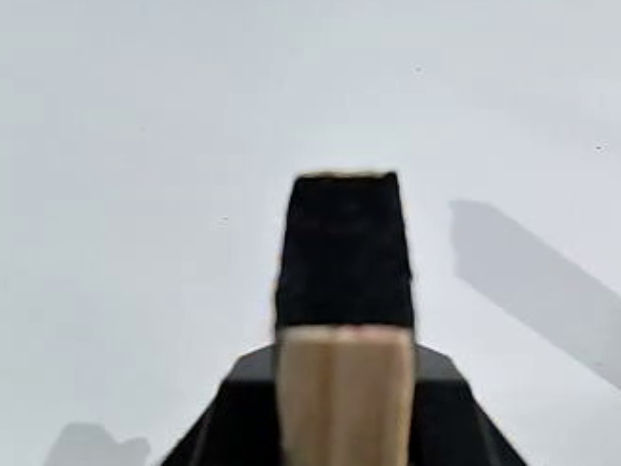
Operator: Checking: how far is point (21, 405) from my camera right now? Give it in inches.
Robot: 6.8 in.
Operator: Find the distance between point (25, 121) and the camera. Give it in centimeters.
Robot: 23.7 cm.
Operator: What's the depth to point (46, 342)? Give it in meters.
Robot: 0.185 m.
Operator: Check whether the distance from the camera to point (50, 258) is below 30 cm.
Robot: Yes.
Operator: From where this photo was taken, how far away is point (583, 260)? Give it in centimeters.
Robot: 24.7 cm.
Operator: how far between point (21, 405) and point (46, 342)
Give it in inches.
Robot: 0.8 in.
